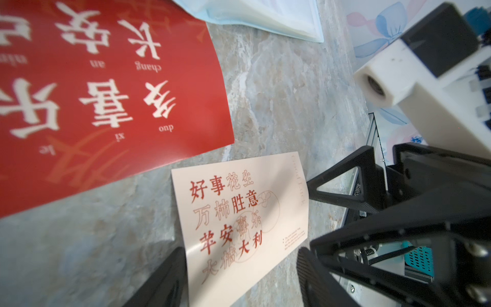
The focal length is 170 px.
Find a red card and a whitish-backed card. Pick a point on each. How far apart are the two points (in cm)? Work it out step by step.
Red card: pixel (115, 105), depth ≈ 8.2 cm
Whitish-backed card: pixel (243, 200), depth ≈ 13.3 cm
Offset across the image ≈ 8.2 cm
Depth offset = 13.3 - 8.2 = 5.1 cm
Total distance = √(offset across the image² + depth offset²) = √(8.2² + 5.1²) = 9.7 cm
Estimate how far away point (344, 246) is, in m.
0.101
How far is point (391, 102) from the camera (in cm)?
11.1
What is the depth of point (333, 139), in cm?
27.5
